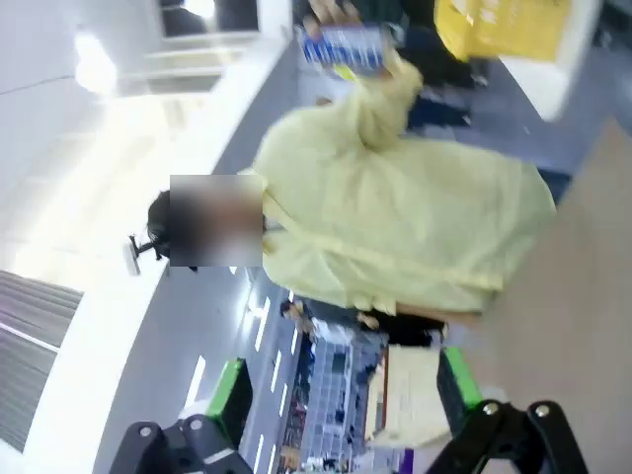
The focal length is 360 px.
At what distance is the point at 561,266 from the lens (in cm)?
51.0

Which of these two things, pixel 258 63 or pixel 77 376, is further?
pixel 258 63

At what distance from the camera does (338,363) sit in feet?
24.865

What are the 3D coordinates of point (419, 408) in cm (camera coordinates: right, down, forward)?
(28.8, 45.2, 89.1)

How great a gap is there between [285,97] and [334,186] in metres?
4.191

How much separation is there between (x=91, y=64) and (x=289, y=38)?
258.1 cm

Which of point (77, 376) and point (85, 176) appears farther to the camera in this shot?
point (85, 176)

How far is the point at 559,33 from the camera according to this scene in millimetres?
471

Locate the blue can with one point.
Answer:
(346,44)

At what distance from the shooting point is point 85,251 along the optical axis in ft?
9.429

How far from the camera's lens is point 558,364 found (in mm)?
466

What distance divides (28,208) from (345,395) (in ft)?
22.111

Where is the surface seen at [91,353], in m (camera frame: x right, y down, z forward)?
(-1.563, 0.750, 2.064)

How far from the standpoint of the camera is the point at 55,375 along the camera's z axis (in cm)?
192.8

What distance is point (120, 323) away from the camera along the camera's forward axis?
2215 millimetres

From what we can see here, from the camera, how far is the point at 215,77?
4.417 m

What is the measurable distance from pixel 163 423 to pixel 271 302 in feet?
11.414

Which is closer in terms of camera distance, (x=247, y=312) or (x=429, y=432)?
(x=429, y=432)
